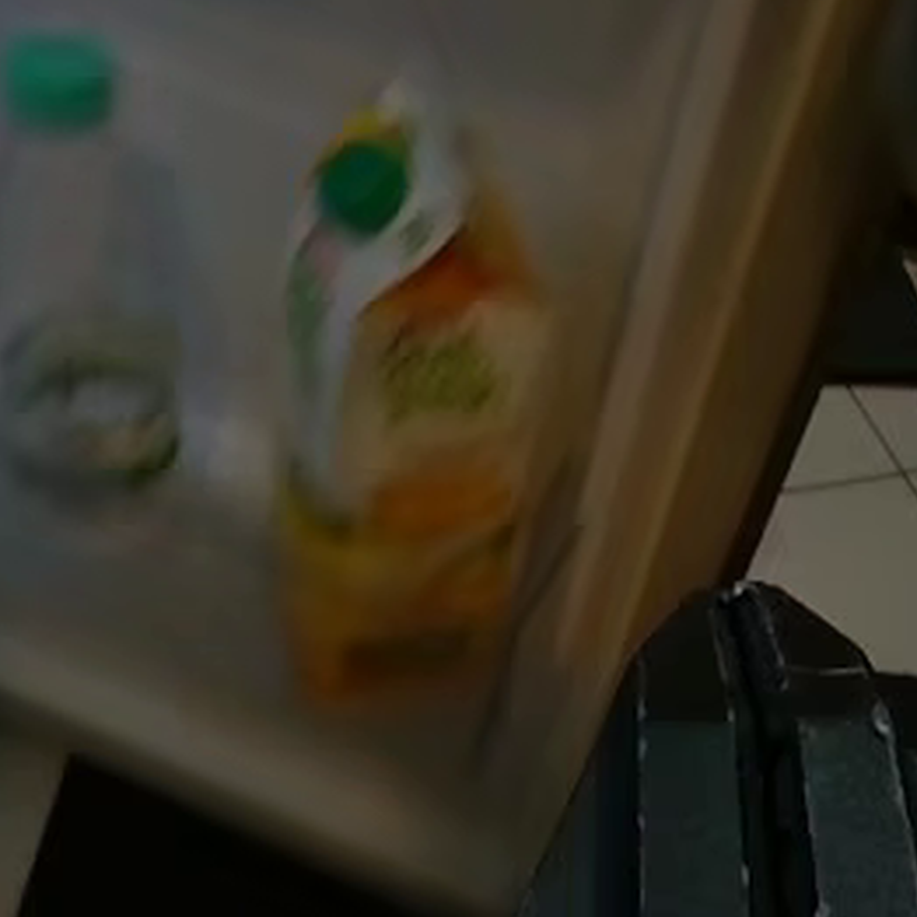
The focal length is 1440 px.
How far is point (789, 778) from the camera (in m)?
0.08
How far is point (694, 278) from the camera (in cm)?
34.8
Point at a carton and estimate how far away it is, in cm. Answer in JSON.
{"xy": [407, 418], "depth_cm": 37.0}
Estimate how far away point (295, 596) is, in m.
0.42
